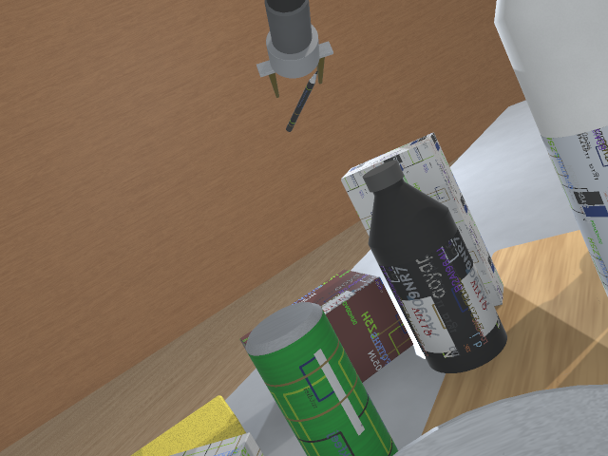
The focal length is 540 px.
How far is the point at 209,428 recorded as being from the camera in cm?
46.5

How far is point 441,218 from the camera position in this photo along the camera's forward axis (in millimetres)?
410

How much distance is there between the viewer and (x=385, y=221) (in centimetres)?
41.7

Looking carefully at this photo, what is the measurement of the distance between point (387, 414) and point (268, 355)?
0.542 feet

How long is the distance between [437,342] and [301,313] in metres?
0.154

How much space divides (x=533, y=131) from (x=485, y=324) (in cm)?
70.0

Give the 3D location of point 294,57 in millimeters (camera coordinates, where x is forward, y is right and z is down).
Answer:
(714, -12, -226)

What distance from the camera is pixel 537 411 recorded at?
29.9 centimetres

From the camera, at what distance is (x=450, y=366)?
0.433 meters

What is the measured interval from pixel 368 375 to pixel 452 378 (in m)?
0.086

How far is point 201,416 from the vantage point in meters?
0.494

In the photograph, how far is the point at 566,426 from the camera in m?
0.291

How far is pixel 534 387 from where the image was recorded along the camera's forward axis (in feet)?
1.235

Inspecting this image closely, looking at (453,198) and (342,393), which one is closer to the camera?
(342,393)

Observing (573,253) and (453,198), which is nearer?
(453,198)

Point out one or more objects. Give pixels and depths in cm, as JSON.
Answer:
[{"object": "bottle", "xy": [431, 275], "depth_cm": 41.0}, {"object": "pen", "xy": [301, 103], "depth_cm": 85.4}]

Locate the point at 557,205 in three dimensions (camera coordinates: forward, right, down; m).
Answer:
(0.645, 0.299, -0.026)
